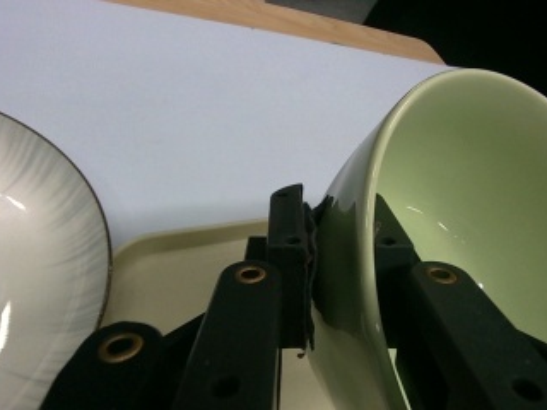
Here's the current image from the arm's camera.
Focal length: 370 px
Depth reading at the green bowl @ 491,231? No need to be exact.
It's about 18 cm away.

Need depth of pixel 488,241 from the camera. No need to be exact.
Close to 18 cm.

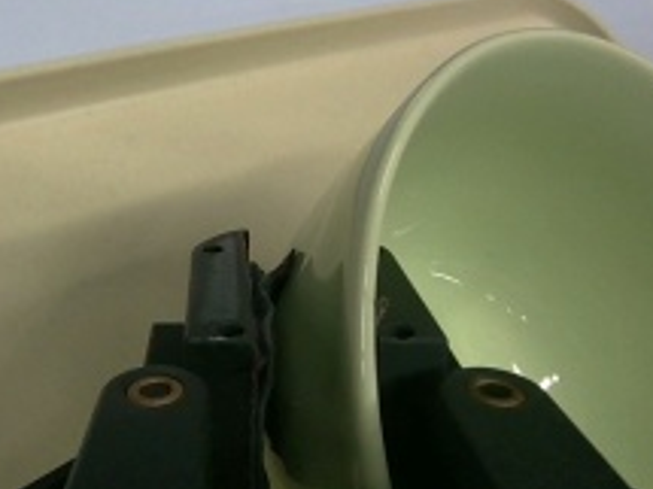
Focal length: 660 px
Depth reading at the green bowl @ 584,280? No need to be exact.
It's about 19 cm away.

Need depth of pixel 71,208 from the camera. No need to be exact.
Close to 15 cm.

